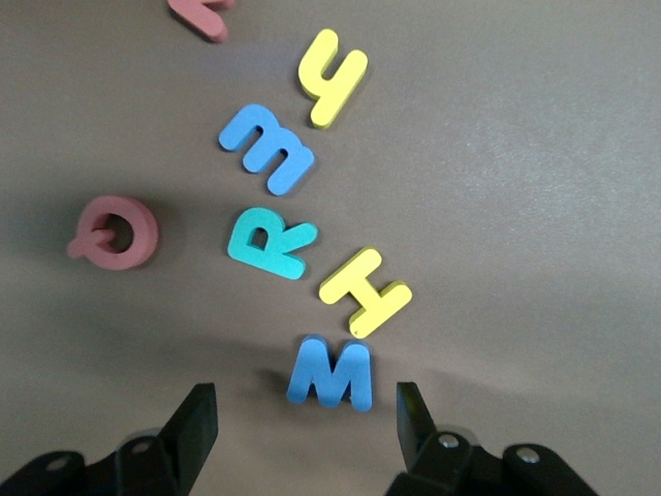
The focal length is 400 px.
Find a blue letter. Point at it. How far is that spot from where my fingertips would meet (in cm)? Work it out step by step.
Where the fingertips would meet: pixel (306, 395), depth ≈ 16.4 cm
Blue letter: pixel (352, 369), depth ≈ 17.6 cm
Forward = object depth - fingertip depth = 17.6 - 16.4 = 1.2 cm
Right of the fingertips ≈ 2.0 cm
Down from the fingertips ≈ -0.7 cm
Straight-line distance = sqrt(forward^2 + right^2 + down^2) = sqrt(1.2^2 + 2.0^2 + (-0.7)^2) = 2.4 cm
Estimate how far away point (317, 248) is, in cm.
17.7
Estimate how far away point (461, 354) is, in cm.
18.1
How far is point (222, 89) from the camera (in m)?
0.169
